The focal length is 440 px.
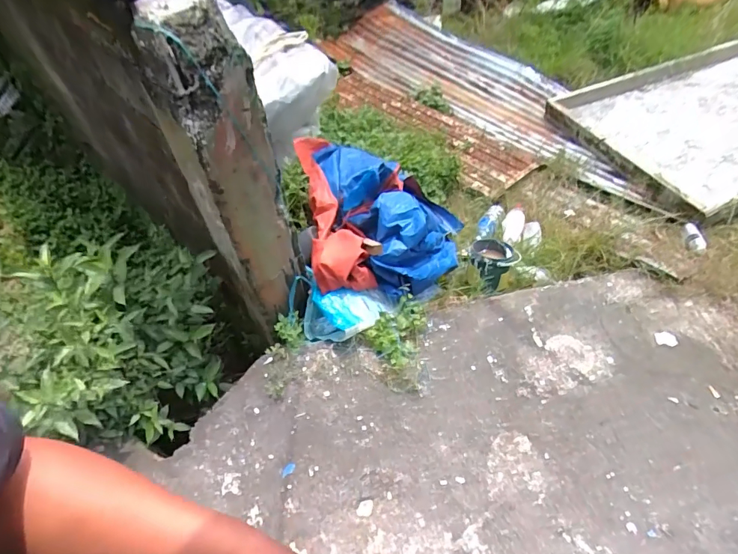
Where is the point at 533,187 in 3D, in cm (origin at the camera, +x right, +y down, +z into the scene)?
(78.9, -42.9, 213.1)

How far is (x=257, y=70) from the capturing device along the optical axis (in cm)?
207.7

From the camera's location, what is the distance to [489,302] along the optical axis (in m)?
1.669

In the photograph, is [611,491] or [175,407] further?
[175,407]

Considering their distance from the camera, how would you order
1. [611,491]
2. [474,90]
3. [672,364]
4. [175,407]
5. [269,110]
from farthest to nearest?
1. [474,90]
2. [269,110]
3. [175,407]
4. [672,364]
5. [611,491]

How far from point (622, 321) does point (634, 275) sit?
223mm

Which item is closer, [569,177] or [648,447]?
[648,447]

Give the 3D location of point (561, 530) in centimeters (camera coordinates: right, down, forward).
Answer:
(51.6, 67.8, 118.8)

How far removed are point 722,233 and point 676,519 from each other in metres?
1.180

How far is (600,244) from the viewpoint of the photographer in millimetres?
1770

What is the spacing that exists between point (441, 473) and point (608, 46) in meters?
2.300

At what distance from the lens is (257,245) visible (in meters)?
1.421

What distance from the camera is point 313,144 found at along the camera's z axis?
230.2cm

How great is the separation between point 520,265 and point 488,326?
343 millimetres

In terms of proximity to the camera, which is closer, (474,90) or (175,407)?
(175,407)

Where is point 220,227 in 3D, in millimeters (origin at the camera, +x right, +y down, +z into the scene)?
(-437, -146, 1305)

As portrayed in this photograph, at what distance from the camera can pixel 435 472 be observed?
4.243 ft

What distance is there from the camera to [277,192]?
4.381 feet

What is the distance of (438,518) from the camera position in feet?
4.005

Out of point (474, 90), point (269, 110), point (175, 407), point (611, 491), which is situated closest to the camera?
point (611, 491)

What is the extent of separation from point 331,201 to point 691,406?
60.89 inches

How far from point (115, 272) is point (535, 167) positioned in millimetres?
1872

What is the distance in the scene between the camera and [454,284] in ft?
5.797
